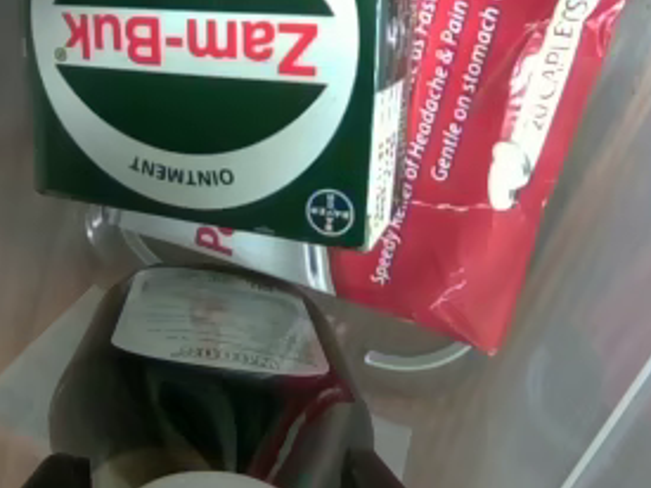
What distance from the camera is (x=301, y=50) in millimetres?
105

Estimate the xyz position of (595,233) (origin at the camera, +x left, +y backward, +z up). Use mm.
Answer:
(-58, -180, 3)

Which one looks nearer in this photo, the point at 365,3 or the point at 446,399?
the point at 365,3

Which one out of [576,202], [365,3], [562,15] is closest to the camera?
[365,3]

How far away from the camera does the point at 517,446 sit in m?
0.20

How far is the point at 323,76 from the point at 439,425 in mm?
126

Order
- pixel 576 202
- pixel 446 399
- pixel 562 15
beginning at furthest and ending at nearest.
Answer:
1. pixel 446 399
2. pixel 576 202
3. pixel 562 15

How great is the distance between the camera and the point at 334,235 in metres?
0.12

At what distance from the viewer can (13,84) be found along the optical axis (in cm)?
19.5

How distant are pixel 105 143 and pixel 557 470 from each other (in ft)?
0.48

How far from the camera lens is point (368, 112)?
107 mm

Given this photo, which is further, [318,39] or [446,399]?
[446,399]

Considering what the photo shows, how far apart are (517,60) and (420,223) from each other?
0.102ft

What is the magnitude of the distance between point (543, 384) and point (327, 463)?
0.11m

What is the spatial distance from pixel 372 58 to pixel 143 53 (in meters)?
0.03

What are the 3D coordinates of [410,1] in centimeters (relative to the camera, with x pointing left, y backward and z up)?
(-1.2, -11.7, 3.6)

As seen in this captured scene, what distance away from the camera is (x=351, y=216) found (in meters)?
0.11

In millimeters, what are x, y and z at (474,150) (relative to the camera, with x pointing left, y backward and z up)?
(-24, -133, 16)

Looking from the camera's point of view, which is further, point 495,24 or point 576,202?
point 576,202

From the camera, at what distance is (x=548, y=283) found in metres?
0.19

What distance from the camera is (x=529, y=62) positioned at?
0.13 metres

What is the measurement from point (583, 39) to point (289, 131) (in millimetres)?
49

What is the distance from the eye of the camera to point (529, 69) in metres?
0.13
